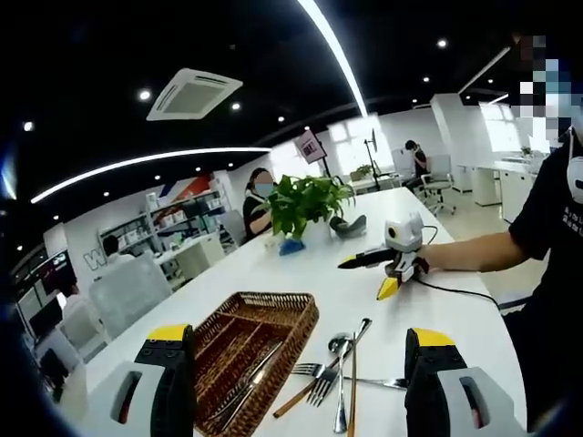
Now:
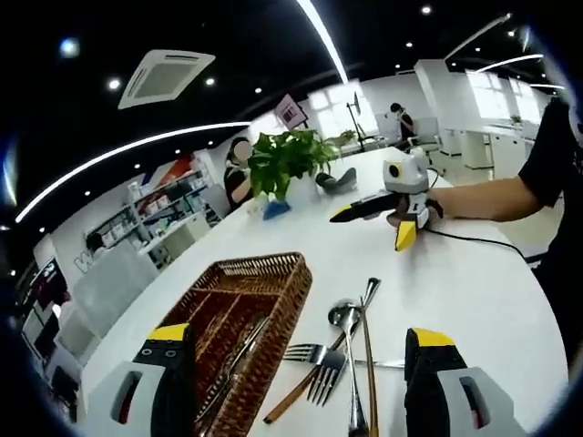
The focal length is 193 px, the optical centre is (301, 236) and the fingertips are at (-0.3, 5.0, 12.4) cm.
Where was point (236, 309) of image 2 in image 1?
[257, 334]
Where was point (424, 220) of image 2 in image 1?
[408, 276]
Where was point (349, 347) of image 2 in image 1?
[340, 367]
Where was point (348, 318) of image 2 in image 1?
[342, 347]
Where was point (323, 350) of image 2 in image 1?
[322, 368]
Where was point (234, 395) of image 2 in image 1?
[255, 393]
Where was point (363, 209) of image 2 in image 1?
[365, 260]
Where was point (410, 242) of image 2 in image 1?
[391, 294]
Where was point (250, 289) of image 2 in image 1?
[268, 318]
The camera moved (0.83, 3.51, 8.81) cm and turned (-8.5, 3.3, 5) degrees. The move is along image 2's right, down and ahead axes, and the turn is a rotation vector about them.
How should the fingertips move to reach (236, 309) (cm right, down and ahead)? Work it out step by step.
Same point in image 1: (257, 334)
Lens distortion: too large to triangulate
Depth by eye ≈ 26.8 cm
Right of the camera ≈ -10.0 cm
Down from the camera ≈ 11.3 cm
Offset = (right, down, depth) - fingertips = (-10.0, 11.3, 26.8) - (-0.3, 5.0, 12.4) = (-9.7, 6.3, 14.4) cm
If I closed now, would that point be between the fingertips? no
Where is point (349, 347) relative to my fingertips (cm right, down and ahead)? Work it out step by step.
Same point in image 1: (340, 367)
Lens distortion: too large to triangulate
Depth by eye ≈ 18.7 cm
Right of the camera ≈ 5.4 cm
Down from the camera ≈ 12.6 cm
Offset = (right, down, depth) - fingertips = (5.4, 12.6, 18.7) - (-0.3, 5.0, 12.4) = (5.7, 7.6, 6.3) cm
If I closed now, would that point be between the fingertips? no
